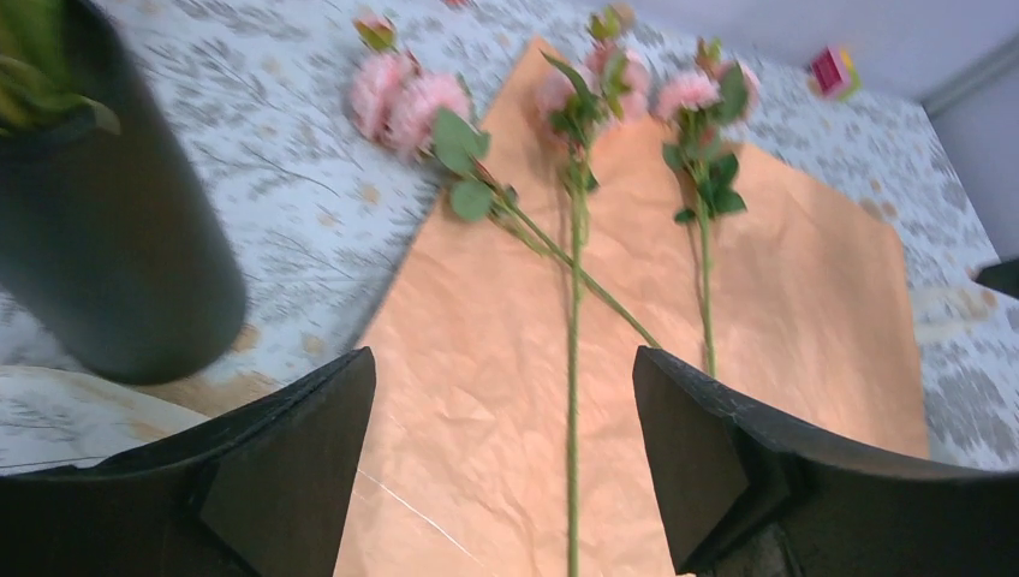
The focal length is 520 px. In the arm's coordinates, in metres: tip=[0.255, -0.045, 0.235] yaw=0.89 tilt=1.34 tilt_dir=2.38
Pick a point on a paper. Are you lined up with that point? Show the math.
Paper: at (458, 505)
Going straight down, the gripper lands at: (395, 459)
Gap right in the picture ≈ 0.044 m
Gap up in the picture ≈ -0.026 m
Picture right, in the arm's axes = (cos(yaw), sin(yaw)) = (cos(0.89), sin(0.89)) = (0.629, 0.777)
Picture up, in the arm's axes = (-sin(yaw), cos(yaw)) = (-0.777, 0.629)
Move = gap right · picture right + gap up · picture up = 0.044 · (0.629, 0.777) + (-0.026) · (-0.777, 0.629) = (0.048, 0.018) m
New position = tip + move = (0.255, -0.045) + (0.048, 0.018) = (0.303, -0.027) m
Distance to move = √(0.048² + 0.018²) = 0.051 m
Lined up (within 0.02 m)? 0.051 ≥ 0.02, so no
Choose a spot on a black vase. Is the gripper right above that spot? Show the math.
Black vase: at (118, 265)
Going straight down, the gripper lands at: (395, 459)
Gap right in the picture ≈ -0.131 m
Gap up in the picture ≈ 0.047 m
Picture right, in the arm's axes = (cos(yaw), sin(yaw)) = (cos(0.89), sin(0.89)) = (0.629, 0.777)
Picture up, in the arm's axes = (-sin(yaw), cos(yaw)) = (-0.777, 0.629)
Move = gap right · picture right + gap up · picture up = -0.131 · (0.629, 0.777) + 0.047 · (-0.777, 0.629) = (-0.119, -0.072) m
New position = tip + move = (0.255, -0.045) + (-0.119, -0.072) = (0.136, -0.117) m
Distance to move = √((-0.119)² + (-0.072)²) = 0.139 m
Lined up (within 0.02 m)? 0.139 ≥ 0.02, so no
